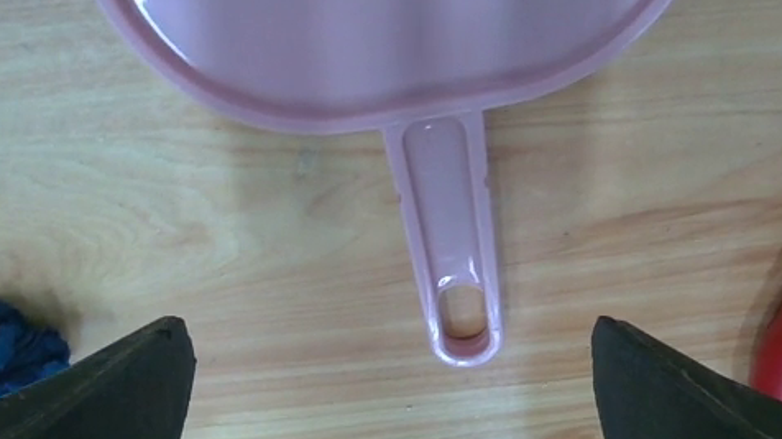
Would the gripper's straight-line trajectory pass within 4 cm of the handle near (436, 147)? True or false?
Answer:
True
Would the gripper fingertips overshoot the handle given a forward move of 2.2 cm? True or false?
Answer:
False
